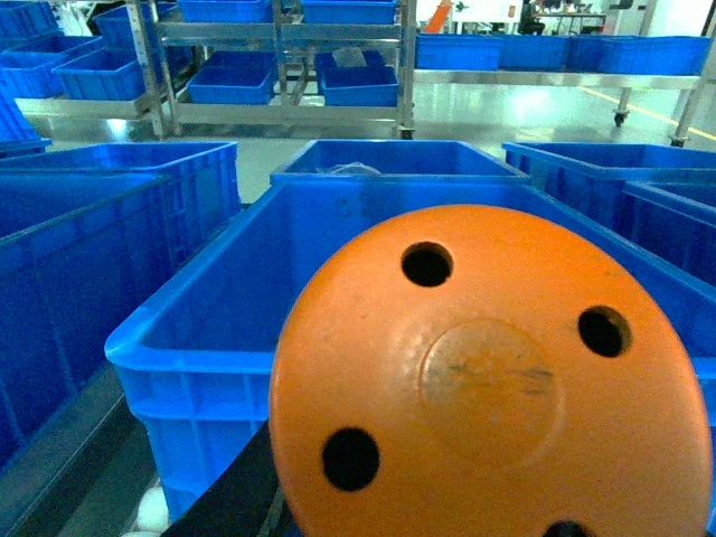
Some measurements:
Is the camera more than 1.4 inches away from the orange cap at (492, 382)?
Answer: yes
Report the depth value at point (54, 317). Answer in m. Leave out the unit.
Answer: 0.381
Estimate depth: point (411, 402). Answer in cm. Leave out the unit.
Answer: 6.7
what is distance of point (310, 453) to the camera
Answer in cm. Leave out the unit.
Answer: 6.6
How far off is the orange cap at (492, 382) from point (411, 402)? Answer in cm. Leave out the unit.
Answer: 1.3
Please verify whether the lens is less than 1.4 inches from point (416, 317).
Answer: no
